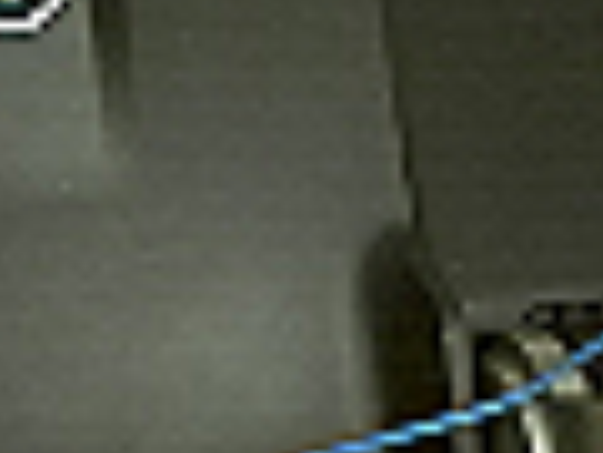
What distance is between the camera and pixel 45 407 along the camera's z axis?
394mm

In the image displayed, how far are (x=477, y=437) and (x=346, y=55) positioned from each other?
201mm

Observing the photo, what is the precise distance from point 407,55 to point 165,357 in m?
0.216

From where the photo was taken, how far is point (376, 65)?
457 mm

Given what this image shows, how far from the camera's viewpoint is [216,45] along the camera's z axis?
45.1 cm

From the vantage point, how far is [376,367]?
411 millimetres

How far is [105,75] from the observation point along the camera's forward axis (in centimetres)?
43.9

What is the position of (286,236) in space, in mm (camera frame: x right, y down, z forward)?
(-6, 5, 428)

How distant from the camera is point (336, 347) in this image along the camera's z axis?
1.355ft

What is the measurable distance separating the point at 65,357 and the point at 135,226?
6.5 centimetres

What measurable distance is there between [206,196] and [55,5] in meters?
0.108

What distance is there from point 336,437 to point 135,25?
0.701 feet

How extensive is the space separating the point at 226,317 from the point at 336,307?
0.164ft

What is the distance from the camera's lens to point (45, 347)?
0.403 meters

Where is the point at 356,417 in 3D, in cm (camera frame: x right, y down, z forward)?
(2.5, 8.6, 40.3)

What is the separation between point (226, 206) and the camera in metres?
0.430

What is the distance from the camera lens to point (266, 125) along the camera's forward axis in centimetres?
44.3

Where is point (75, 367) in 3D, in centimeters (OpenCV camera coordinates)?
(-9.6, 6.1, 40.1)
